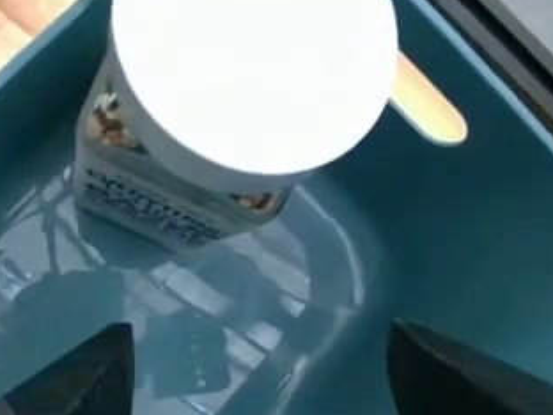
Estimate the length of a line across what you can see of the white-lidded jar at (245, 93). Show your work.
Physical size ≈ 5.4 cm
Edge pixels: (89, 93), (390, 93)
Apparent size = 390 - 89 = 301 px
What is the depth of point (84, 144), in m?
0.11
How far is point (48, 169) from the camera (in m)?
0.18
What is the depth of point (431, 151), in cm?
15.6
